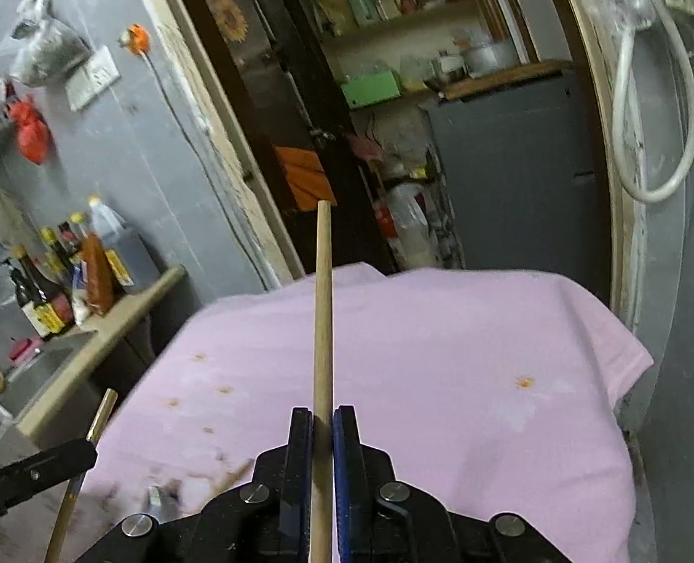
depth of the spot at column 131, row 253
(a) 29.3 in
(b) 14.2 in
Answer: a
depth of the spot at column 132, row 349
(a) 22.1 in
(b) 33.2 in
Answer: b
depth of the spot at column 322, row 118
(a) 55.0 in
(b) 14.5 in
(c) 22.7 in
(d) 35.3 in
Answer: a
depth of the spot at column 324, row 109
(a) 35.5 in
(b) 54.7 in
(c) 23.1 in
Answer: b
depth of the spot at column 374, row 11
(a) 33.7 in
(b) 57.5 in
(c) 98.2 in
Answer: b
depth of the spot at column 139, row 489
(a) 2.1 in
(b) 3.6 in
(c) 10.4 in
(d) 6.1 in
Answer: c
